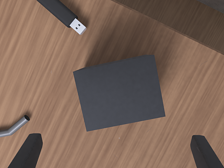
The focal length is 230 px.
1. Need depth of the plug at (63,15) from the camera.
Roughly 7.5 in
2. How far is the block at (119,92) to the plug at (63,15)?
Roughly 3.4 in
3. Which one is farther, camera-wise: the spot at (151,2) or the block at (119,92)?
The spot at (151,2)
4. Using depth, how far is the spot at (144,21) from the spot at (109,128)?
Roughly 4.1 in
